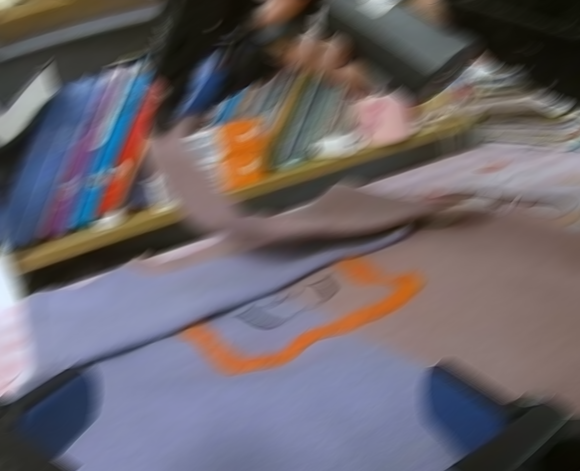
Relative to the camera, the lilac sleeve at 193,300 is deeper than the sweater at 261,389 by 12.4 cm.
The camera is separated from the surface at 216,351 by 28.9 cm.
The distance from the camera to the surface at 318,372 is 24.4 cm.
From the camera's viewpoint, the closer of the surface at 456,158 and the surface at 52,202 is the surface at 52,202.
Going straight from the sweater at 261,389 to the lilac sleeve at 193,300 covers 14.0 cm.
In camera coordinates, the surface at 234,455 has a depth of 19.5 cm.
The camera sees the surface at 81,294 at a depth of 41.9 cm.
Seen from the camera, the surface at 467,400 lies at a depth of 11.0 cm.
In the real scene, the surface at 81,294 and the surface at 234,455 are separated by 27.8 cm, point to point.
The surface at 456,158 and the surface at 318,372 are 52.2 cm apart.
